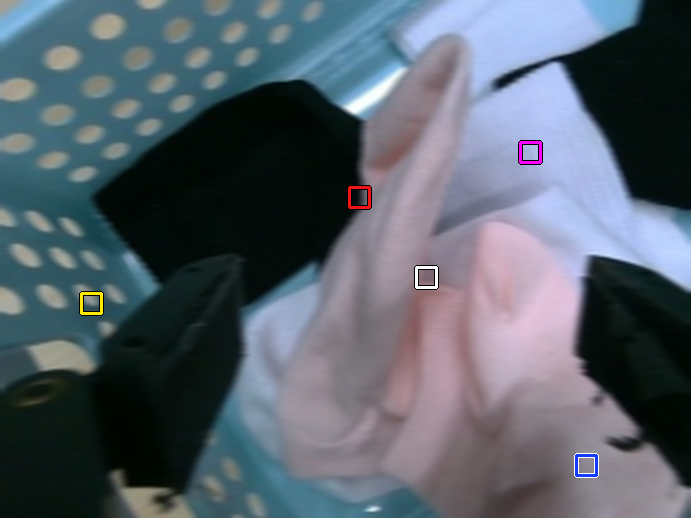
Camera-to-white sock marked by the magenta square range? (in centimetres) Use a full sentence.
Looking through the camera, the white sock marked by the magenta square is about 16.2 centimetres away.
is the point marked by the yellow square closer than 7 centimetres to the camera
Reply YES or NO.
NO.
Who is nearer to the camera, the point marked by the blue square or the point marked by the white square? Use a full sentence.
Between the point marked by the blue square and the point marked by the white square, the one that comes first in depth is the point marked by the blue square.
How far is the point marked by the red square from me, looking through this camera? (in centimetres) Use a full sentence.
The range from the camera to the point marked by the red square is 17.5 centimetres.
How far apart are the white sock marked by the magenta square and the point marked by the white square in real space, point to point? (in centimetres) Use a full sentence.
The vector from the white sock marked by the magenta square to the point marked by the white square has a length of 5.7 centimetres.
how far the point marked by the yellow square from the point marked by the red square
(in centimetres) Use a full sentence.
From the point marked by the yellow square to the point marked by the red square it is 9.8 centimetres.
